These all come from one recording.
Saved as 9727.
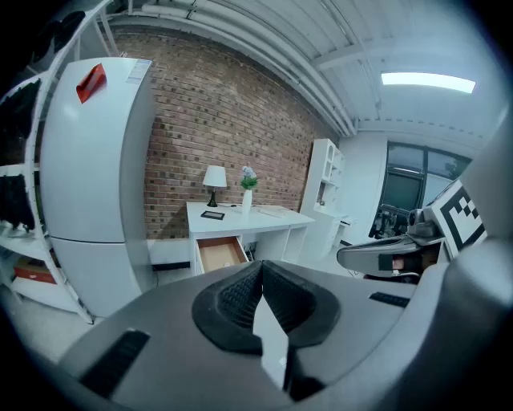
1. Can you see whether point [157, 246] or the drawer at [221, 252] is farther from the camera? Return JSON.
{"value": "point [157, 246]"}
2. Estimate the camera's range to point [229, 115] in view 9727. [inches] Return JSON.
{"value_in": 40.1}
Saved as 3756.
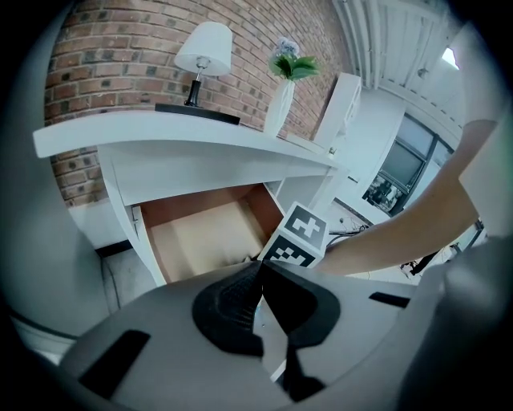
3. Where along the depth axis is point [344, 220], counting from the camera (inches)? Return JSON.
{"value_in": 76.4}
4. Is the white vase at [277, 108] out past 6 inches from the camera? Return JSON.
{"value": true}
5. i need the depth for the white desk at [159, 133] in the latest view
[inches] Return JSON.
{"value_in": 1.8}
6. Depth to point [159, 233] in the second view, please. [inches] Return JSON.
{"value_in": 8.0}
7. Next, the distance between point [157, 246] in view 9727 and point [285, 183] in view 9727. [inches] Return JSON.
{"value_in": 68.5}
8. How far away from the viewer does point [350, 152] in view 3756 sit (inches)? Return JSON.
{"value_in": 76.7}
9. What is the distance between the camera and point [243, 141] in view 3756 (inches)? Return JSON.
{"value_in": 3.5}
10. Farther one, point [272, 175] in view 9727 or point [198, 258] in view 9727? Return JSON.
{"value": "point [272, 175] in view 9727"}
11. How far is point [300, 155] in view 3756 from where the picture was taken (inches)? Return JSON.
{"value_in": 6.6}
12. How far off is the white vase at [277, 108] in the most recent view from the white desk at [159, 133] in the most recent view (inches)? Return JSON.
{"value_in": 16.8}
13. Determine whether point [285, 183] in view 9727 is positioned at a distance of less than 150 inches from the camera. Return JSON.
{"value": true}
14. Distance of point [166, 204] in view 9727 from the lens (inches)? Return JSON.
{"value_in": 36.5}
